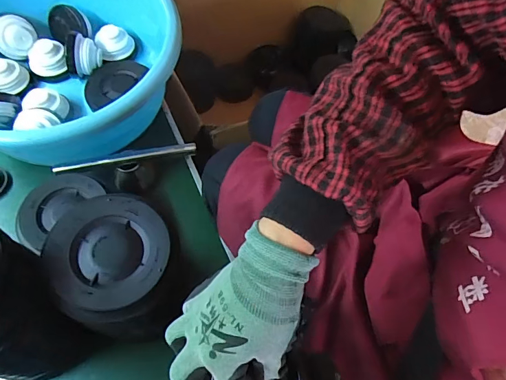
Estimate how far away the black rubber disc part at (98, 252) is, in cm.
34.9
